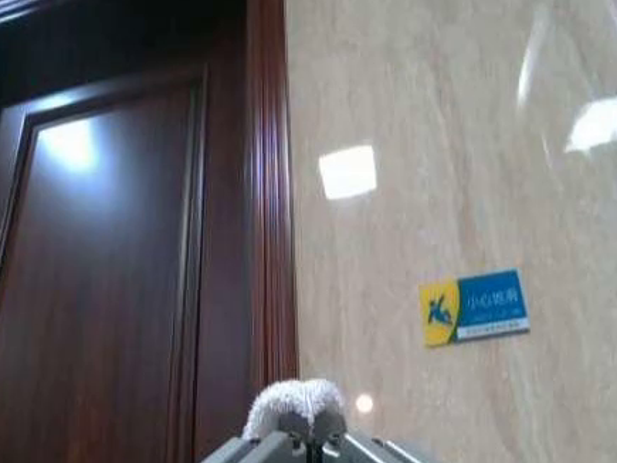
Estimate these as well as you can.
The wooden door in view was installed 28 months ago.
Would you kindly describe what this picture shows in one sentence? The picture shows an upward view of a dark wooden door and its frame beside a polished beige wall bearing a small blue and yellow sign, with a gripper holding a white, fluffy cloth at the bottom edge.
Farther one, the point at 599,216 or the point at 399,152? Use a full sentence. Of the point at 599,216 and the point at 399,152, the camera is farther from the point at 399,152.
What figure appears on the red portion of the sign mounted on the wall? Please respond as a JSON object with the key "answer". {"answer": "The sign has no red portion; the figure, which appears to be a slipping person, is on its yellow portion."}
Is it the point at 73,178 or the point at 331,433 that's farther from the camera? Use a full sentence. In terms of distance to the camera, between the point at 73,178 and the point at 331,433 the larger belongs to the point at 73,178.
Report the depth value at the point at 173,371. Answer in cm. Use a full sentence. The distance from the camera to the point at 173,371 is 71.0 centimetres.
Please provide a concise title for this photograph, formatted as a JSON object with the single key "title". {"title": "Dark Wooden Door Beside a Glossy Beige Wall with a Caution Sign"}
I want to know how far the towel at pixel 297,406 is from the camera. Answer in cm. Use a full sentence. The depth at the towel at pixel 297,406 is 19.1 centimetres.
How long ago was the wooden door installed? 28 months ago
